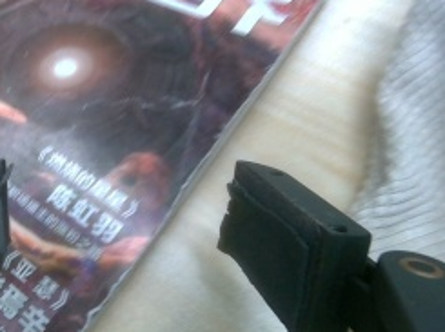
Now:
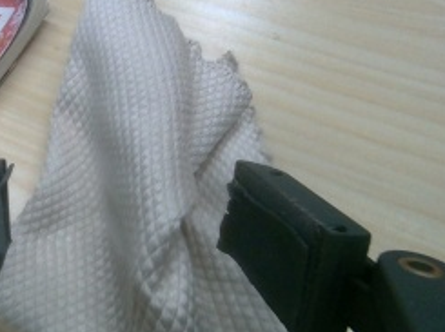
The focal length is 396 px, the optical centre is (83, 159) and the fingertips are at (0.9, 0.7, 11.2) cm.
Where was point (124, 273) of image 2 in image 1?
out of view
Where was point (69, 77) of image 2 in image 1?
[412, 52]
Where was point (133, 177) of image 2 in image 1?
out of view
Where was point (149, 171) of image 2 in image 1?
out of view
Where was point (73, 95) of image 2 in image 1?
[416, 74]
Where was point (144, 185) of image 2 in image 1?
out of view
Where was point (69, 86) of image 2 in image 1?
[412, 63]
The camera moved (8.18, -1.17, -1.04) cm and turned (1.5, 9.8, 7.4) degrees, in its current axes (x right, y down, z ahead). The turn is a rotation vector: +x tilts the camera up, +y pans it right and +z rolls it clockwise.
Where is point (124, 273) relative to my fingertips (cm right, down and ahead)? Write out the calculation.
Match in image 1: out of view, so can't triangulate
Depth by eye ≈ 11.9 cm
Right of the camera = (x - centre x) · depth / focal length = (124 - 83) · 11.9 / 396 = 1.2 cm
Down from the camera = (y - centre y) · depth / focal length = (273 - 159) · 11.9 / 396 = 3.4 cm
Offset = (right, down, depth) - fingertips = (1.2, 3.4, 11.9) - (0.9, 0.7, 11.2) = (0.3, 2.7, 0.7) cm
Between the fingers? no
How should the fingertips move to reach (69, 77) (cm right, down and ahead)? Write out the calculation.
Match in image 1: (412, 52)
Lens distortion: small
Corrected for the turn = (412, 52) rotated by (-1.5, -9.8, -7.4) degrees = (296, 42)
Shift in x = 296 - 69 = 227 px
Pixels from centre = 296 - 83 = 213 px
Depth = (focal length · move right - pixels from centre · move ahead) / shift = (396 · 8.18 - 213 · (-1.04)) / 227 = (3239.28 - (-221.52)) / 227 = 3460.8 / 227 = 15.2 cm
Right of the camera = (x - centre x) · depth / focal length = (69 - 83) · 15.2 / 396 = -0.5 cm
Down from the camera = (y - centre y) · depth / focal length = (77 - 159) · 15.2 / 396 = -3.1 cm
Offset = (right, down, depth) - fingertips = (-0.5, -3.1, 15.2) - (0.9, 0.7, 11.2) = (-1.4, -3.8, 4.0) cm
Between the fingers? no
